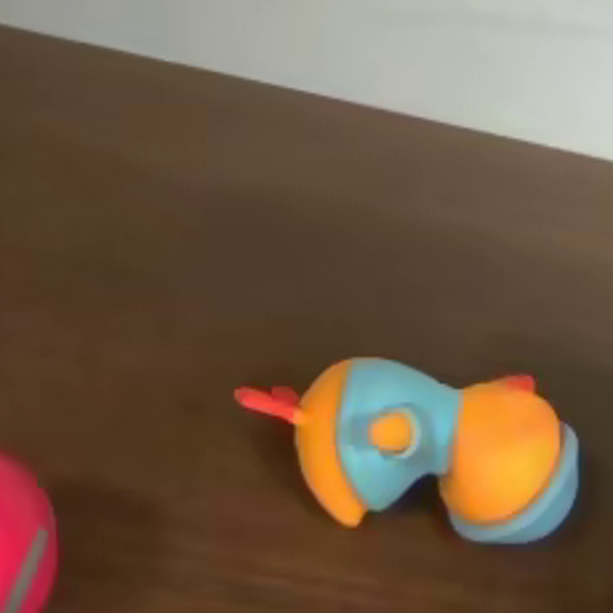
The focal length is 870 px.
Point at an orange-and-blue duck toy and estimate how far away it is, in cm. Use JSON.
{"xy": [390, 427], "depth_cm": 28.2}
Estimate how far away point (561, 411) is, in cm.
37.8
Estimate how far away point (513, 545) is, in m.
0.310
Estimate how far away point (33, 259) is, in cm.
40.4
